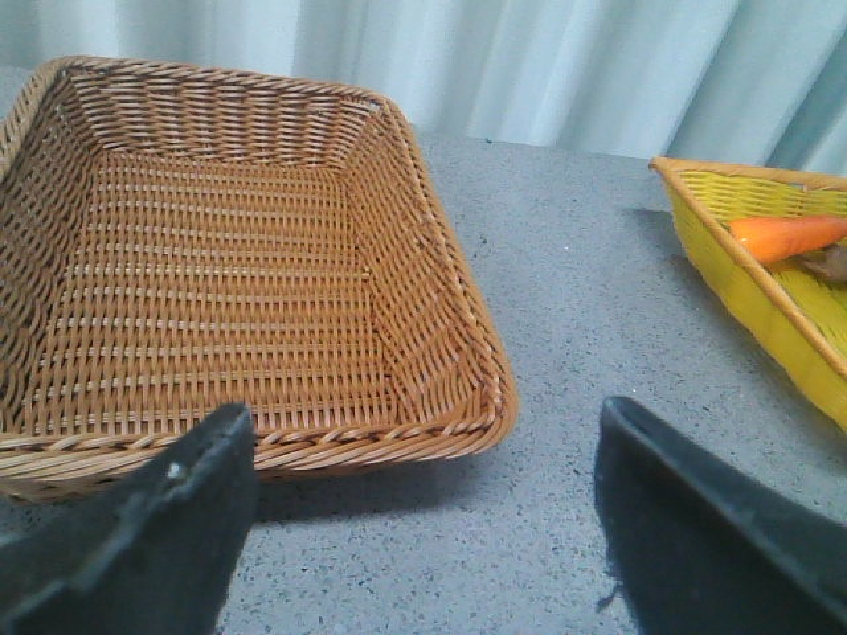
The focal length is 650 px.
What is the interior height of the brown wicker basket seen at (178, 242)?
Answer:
0.053 m
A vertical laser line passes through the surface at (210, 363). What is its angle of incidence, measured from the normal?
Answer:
4°
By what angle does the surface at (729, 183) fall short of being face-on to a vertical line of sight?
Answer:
59°
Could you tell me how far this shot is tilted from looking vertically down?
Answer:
51°
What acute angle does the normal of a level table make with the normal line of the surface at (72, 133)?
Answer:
66°
